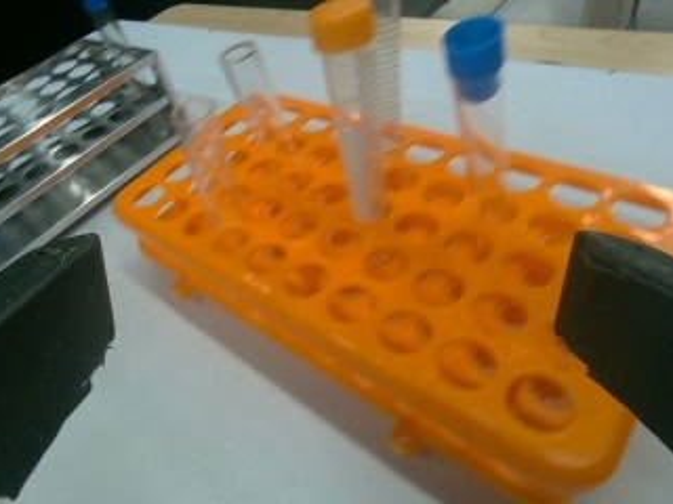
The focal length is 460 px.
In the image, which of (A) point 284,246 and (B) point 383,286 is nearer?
(B) point 383,286

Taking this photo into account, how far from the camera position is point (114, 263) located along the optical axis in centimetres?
27.7

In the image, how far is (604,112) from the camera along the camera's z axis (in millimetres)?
297

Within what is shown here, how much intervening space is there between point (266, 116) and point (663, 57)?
333 mm

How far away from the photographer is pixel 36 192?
27.4 centimetres

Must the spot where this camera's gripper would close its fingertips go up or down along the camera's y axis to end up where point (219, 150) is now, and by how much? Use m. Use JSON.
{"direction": "up", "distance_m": 0.044}

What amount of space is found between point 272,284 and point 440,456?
92mm

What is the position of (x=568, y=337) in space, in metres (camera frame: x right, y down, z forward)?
(0.042, 0.016, 0.087)

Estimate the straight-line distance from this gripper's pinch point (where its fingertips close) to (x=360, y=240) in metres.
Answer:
0.081

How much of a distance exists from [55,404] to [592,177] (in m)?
0.202

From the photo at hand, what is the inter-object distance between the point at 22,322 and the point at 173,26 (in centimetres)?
58.2

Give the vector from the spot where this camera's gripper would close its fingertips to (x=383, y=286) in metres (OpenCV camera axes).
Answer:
(0.018, 0.006, 0.060)

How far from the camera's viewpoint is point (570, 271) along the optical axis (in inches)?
3.30

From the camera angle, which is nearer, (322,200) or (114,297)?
(322,200)

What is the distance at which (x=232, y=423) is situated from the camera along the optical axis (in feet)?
0.646

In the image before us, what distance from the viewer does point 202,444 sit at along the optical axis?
0.192 meters

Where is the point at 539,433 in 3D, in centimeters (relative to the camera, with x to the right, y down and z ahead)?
(5.6, 5.0, 13.1)

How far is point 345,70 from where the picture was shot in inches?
5.94

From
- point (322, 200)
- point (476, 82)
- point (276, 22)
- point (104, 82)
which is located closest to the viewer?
point (476, 82)

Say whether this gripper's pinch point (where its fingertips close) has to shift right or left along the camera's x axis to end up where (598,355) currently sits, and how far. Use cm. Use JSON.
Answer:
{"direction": "right", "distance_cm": 4.5}

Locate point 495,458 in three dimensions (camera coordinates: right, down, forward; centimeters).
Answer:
(4.7, 6.1, 13.9)

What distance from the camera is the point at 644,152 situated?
267 millimetres

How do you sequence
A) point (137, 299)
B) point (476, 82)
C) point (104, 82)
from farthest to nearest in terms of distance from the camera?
1. point (104, 82)
2. point (137, 299)
3. point (476, 82)

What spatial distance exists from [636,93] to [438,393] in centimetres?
26.8

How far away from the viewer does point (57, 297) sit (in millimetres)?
69

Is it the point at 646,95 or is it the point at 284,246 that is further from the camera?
the point at 646,95
